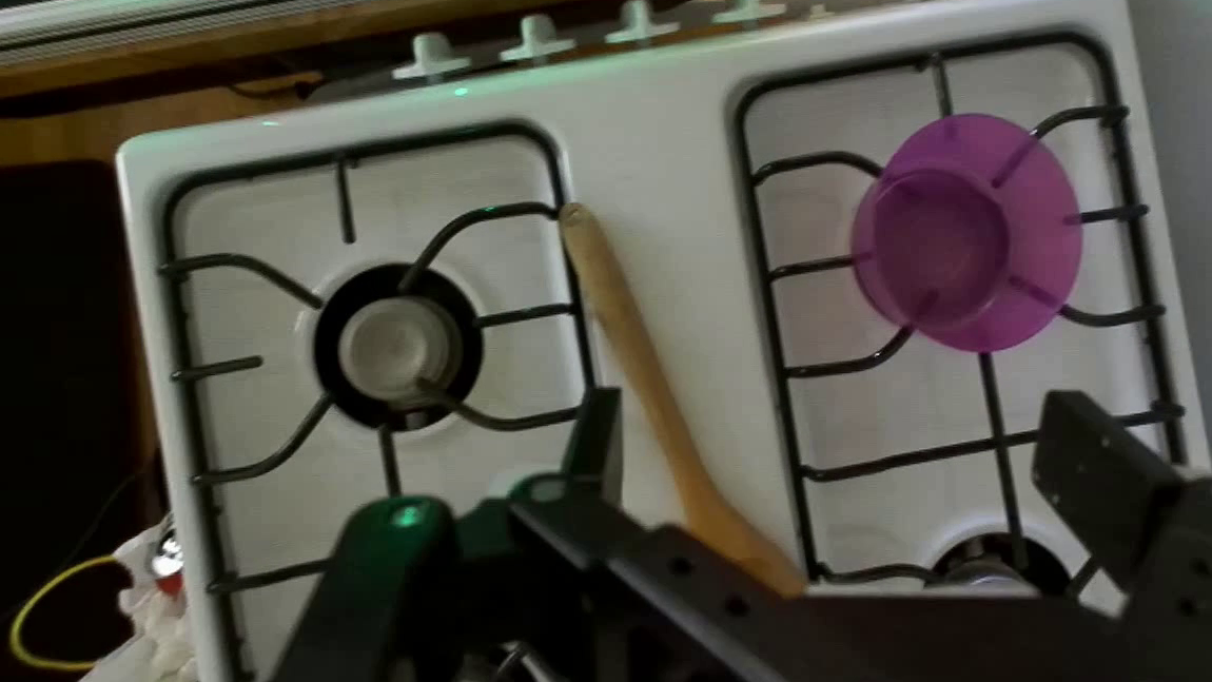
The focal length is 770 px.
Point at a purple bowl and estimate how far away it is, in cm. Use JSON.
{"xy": [939, 255], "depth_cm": 44.5}
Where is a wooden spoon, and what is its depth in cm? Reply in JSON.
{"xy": [653, 388], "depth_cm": 43.6}
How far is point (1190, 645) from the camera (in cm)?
7.7
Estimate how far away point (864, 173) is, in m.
0.458
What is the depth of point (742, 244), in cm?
45.3
